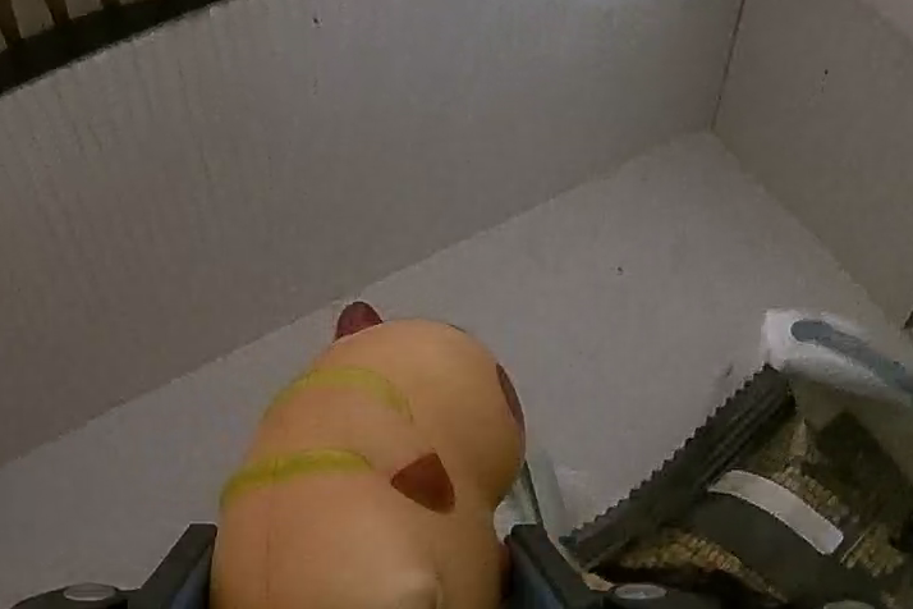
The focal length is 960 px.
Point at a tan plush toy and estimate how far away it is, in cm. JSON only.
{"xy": [356, 571], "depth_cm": 11.7}
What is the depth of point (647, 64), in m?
0.264
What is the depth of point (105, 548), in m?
0.233
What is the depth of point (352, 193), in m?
0.241
